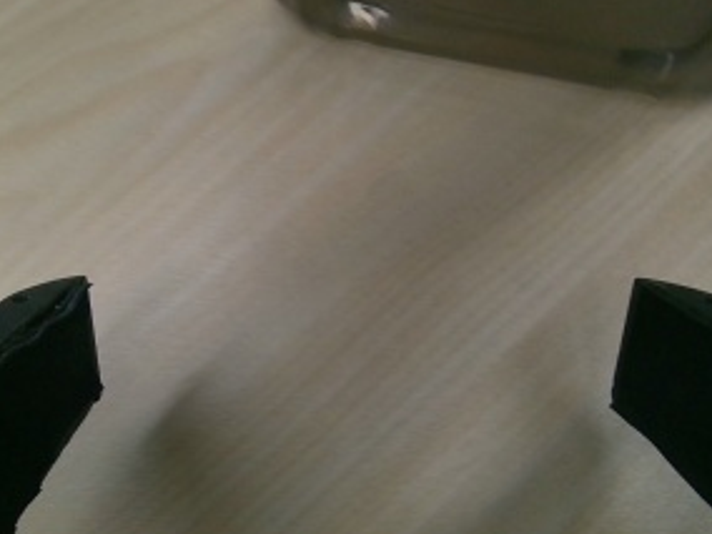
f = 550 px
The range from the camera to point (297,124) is 136mm.
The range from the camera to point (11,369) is 62mm.
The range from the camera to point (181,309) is 118mm.
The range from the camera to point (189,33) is 146mm.
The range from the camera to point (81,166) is 131mm.
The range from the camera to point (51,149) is 133mm.
